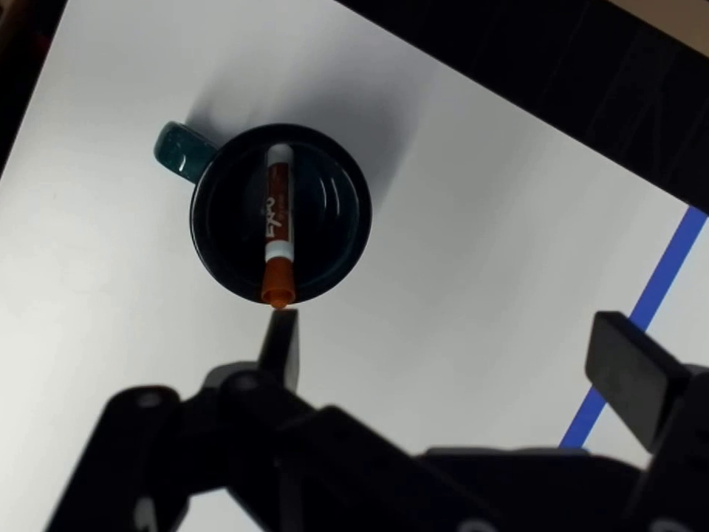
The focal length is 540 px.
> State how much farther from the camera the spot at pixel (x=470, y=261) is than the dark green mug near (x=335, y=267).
0.121 m
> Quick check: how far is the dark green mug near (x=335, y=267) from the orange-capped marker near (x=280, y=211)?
0.048 m
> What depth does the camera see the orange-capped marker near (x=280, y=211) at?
0.329 m
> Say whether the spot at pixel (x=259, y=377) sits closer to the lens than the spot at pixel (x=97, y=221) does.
Yes
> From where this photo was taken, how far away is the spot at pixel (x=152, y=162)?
0.368 m
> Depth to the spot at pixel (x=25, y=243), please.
0.360 m
